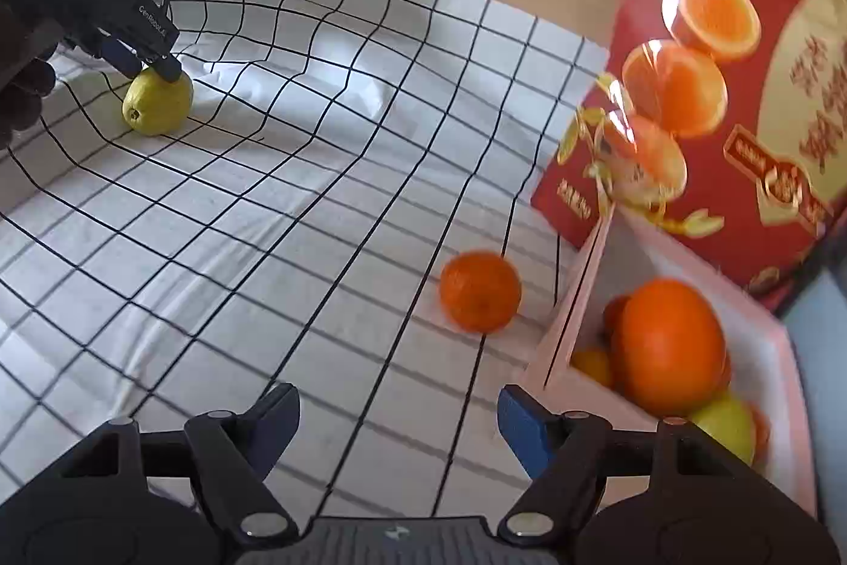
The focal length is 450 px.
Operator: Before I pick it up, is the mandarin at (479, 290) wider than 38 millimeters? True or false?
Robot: true
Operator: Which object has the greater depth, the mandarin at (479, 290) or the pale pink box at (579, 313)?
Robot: the mandarin
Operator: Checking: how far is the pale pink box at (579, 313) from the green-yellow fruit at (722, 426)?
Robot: 117 millimeters
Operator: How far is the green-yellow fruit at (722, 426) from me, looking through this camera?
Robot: 200 millimeters
